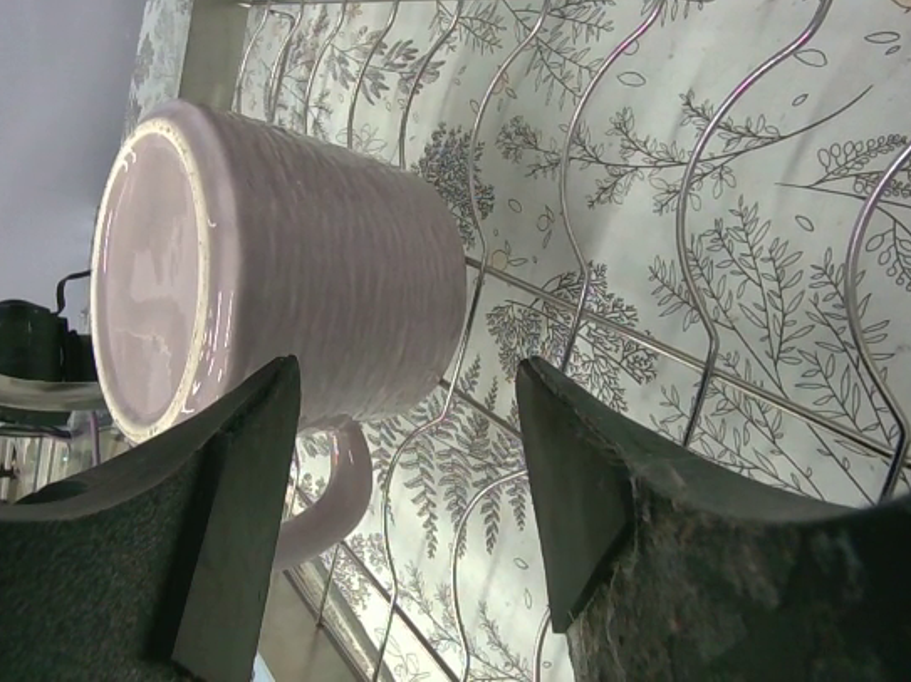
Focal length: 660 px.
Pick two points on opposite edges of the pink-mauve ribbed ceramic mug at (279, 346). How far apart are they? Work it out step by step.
Real span ≈ 11.1 cm
Opposite edges: (93, 278), (422, 399)
Span in pixels = sqrt((422 - 93)^2 + (399 - 278)^2) = 351 px
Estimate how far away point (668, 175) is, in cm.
20.6
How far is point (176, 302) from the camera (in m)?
0.166
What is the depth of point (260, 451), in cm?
11.2
